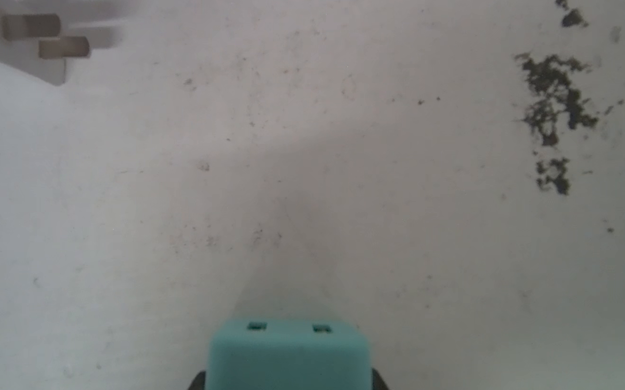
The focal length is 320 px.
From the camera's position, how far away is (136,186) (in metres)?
0.100

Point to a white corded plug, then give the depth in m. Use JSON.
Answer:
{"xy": [24, 37], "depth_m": 0.085}

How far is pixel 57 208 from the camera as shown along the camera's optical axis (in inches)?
3.81

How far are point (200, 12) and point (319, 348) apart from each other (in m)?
0.110

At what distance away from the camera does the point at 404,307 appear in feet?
0.338

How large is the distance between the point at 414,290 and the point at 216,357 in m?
0.063

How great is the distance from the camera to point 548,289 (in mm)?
107

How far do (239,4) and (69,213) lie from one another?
8.8 centimetres

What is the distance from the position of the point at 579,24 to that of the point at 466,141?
59 mm

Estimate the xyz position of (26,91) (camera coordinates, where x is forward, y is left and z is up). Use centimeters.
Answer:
(10.1, 9.7, 3.3)

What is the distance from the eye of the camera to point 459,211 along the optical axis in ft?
0.358

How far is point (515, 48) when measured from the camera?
0.120m

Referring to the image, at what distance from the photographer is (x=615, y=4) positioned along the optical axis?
12.6cm

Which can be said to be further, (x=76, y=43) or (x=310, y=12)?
(x=310, y=12)

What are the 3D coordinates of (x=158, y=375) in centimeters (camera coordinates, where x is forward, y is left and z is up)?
(9.3, 4.7, -5.2)

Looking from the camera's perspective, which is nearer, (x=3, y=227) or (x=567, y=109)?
(x=3, y=227)

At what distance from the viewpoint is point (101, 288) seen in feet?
0.311
